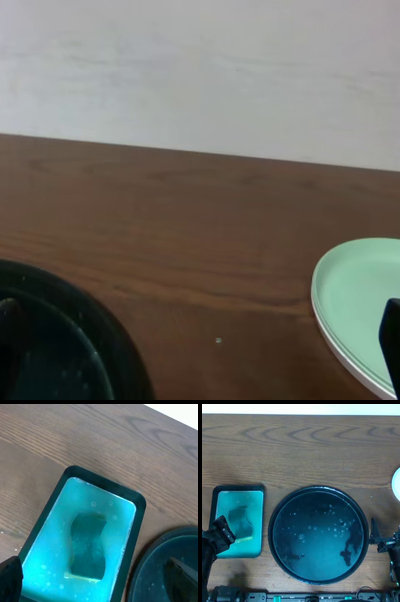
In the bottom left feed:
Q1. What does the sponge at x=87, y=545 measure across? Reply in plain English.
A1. About 5.4 centimetres.

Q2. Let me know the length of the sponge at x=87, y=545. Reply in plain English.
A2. 11.6 centimetres, roughly.

